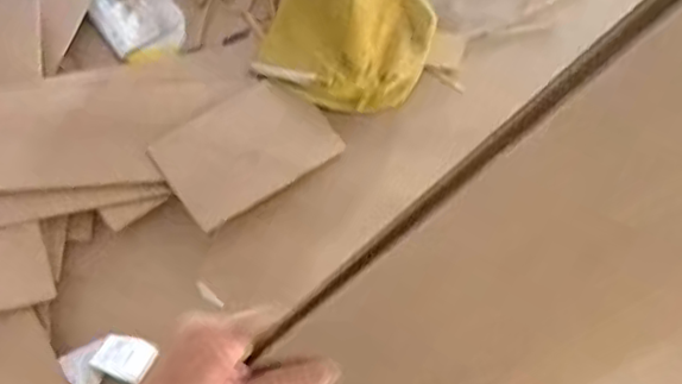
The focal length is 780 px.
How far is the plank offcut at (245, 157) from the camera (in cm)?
150.5
